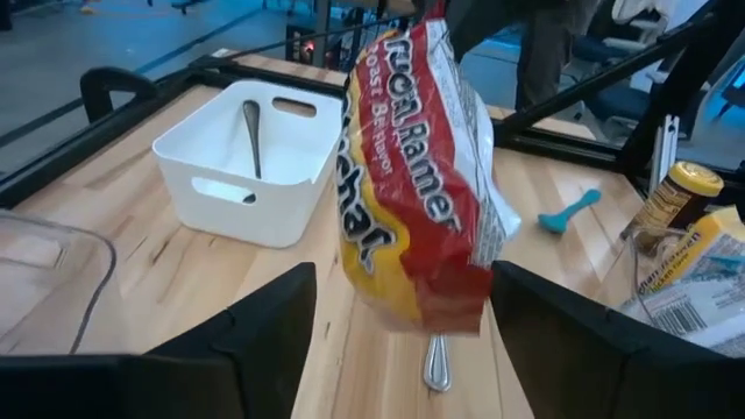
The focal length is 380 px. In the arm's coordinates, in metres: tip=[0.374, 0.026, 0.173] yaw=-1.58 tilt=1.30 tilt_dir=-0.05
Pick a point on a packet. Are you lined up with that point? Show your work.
Packet: at (418, 176)
Spot straight below the gripper: (409, 278)
Offset right in the image ≈ -0.002 m
Offset up in the image ≈ 0.013 m
Image right, in the arm's axes = (cos(yaw), sin(yaw)) = (cos(-1.58), sin(-1.58)) = (-0.009, -1.000)
Image up, in the arm's axes = (-sin(yaw), cos(yaw)) = (1.000, -0.009)
Move = offset right × image right + offset up × image up = -0.002 × (-0.009, -1.000) + 0.013 × (1.000, -0.009) = (0.013, 0.002) m
Goal = tip + move = (0.374, 0.026) + (0.013, 0.002) = (0.387, 0.028) m
Distance to move = √(0.013² + 0.002²) = 0.013 m
Lined up (within 0.02 m)? 0.013 < 0.02, so yes
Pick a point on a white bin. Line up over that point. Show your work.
White bin: at (252, 163)
Spot straight below the gripper: (409, 278)
Offset right in the image ≈ -0.137 m
Offset up in the image ≈ 0.326 m
Image right, in the arm's axes = (cos(yaw), sin(yaw)) = (cos(-1.58), sin(-1.58)) = (-0.009, -1.000)
Image up, in the arm's axes = (-sin(yaw), cos(yaw)) = (1.000, -0.009)
Move = offset right × image right + offset up × image up = -0.137 × (-0.009, -1.000) + 0.326 × (1.000, -0.009) = (0.327, 0.134) m
Goal = tip + move = (0.374, 0.026) + (0.327, 0.134) = (0.701, 0.160) m
Distance to move = √(0.327² + 0.134²) = 0.353 m
Lined up to begin with (within 0.02 m)? 0.353 ≥ 0.02, so no
